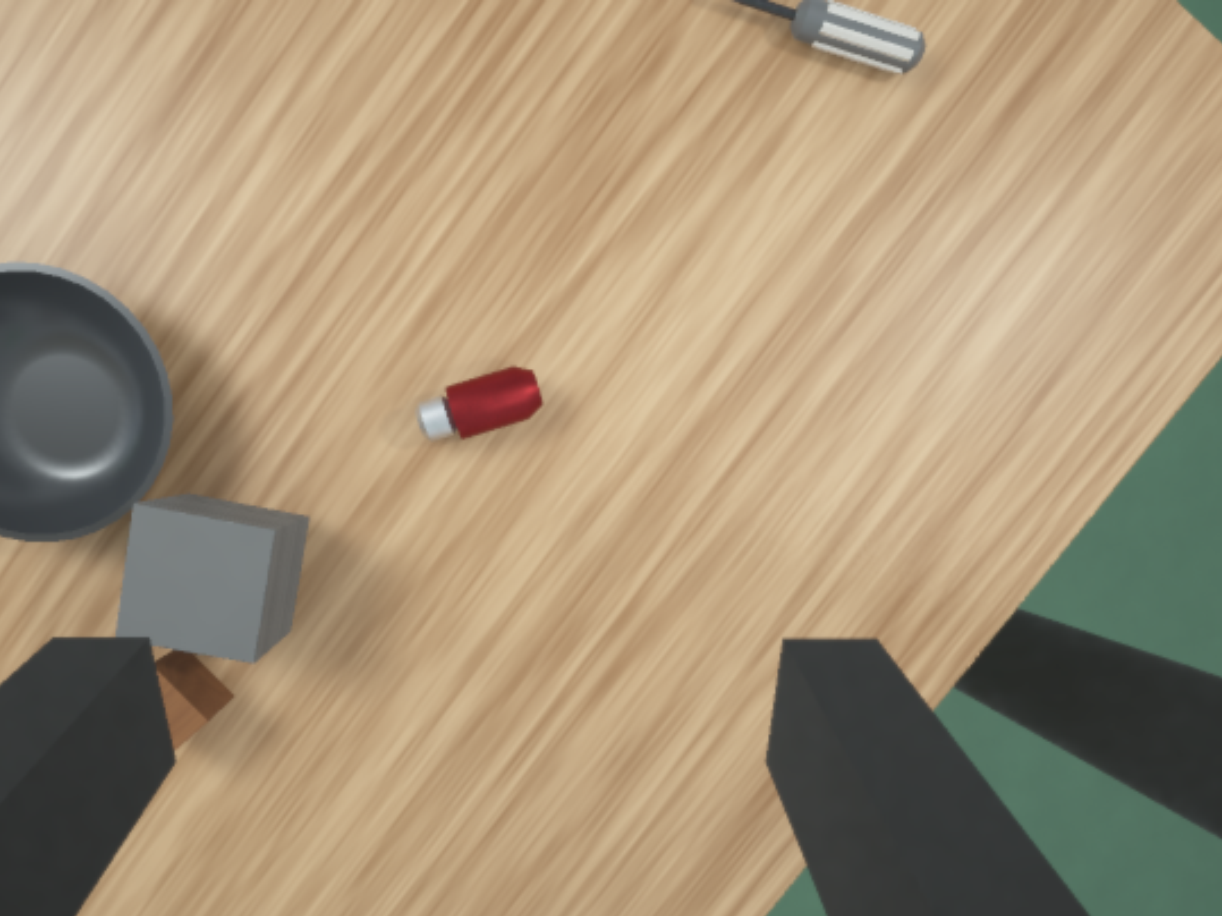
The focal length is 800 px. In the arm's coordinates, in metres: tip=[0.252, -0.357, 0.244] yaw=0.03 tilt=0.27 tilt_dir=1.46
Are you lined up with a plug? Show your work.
Plug: pixel (481, 404)
Going straight down, the gripper lands at: (496, 524)
Error right in the image ≈ -0.005 m
Error up in the image ≈ 0.049 m
Image right, in the arm's axes = (cos(yaw), sin(yaw)) = (cos(0.03), sin(0.03)) = (1.000, 0.030)
Image up, in the arm's axes = (-sin(yaw), cos(yaw)) = (-0.030, 1.000)
Move = error right * image right + error up * image up = -0.005 * (1.000, 0.030) + 0.049 * (-0.030, 1.000) = (-0.006, 0.049) m
Goal = tip + move = (0.252, -0.357) + (-0.006, 0.049) = (0.246, -0.308) m
Distance to move = sqrt((-0.006)^2 + 0.049^2) = 0.049 m
Lined up (within 0.02 m)? 0.049 >= 0.02, so no
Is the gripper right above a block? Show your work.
Block: pixel (211, 577)
Going straight down, the gripper lands at: (496, 524)
Error right in the image ≈ -0.099 m
Error up in the image ≈ -0.012 m
Image right, in the arm's axes = (cos(yaw), sin(yaw)) = (cos(0.03), sin(0.03)) = (1.000, 0.030)
Image up, in the arm's axes = (-sin(yaw), cos(yaw)) = (-0.030, 1.000)
Move = error right * image right + error up * image up = -0.099 * (1.000, 0.030) + (-0.012) * (-0.030, 1.000) = (-0.099, -0.015) m
Goal = tip + move = (0.252, -0.357) + (-0.099, -0.015) = (0.153, -0.372) m
Distance to move = sqrt((-0.099)^2 + (-0.015)^2) = 0.100 m
Lined up (within 0.02 m)? 0.100 >= 0.02, so no
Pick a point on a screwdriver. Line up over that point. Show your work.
Screwdriver: pixel (851, 32)
Going straight down, the gripper lands at: (496, 524)
Error right in the image ≈ 0.135 m
Error up in the image ≈ 0.187 m
Image right, in the arm's axes = (cos(yaw), sin(yaw)) = (cos(0.03), sin(0.03)) = (1.000, 0.030)
Image up, in the arm's axes = (-sin(yaw), cos(yaw)) = (-0.030, 1.000)
Move = error right * image right + error up * image up = 0.135 * (1.000, 0.030) + 0.187 * (-0.030, 1.000) = (0.129, 0.191) m
Goal = tip + move = (0.252, -0.357) + (0.129, 0.191) = (0.381, -0.166) m
Distance to move = sqrt(0.129^2 + 0.191^2) = 0.230 m
Lined up already (within 0.02 m)? 0.230 >= 0.02, so no
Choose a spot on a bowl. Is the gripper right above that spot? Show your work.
Bowl: pixel (30, 402)
Going straight down, the gripper lands at: (496, 524)
Error right in the image ≈ -0.182 m
Error up in the image ≈ 0.049 m
Image right, in the arm's axes = (cos(yaw), sin(yaw)) = (cos(0.03), sin(0.03)) = (1.000, 0.030)
Image up, in the arm's axes = (-sin(yaw), cos(yaw)) = (-0.030, 1.000)
Move = error right * image right + error up * image up = -0.182 * (1.000, 0.030) + 0.049 * (-0.030, 1.000) = (-0.183, 0.044) m
Goal = tip + move = (0.252, -0.357) + (-0.183, 0.044) = (0.069, -0.313) m
Distance to move = sqrt((-0.183)^2 + 0.044^2) = 0.188 m
Lined up (within 0.02 m)? 0.188 >= 0.02, so no
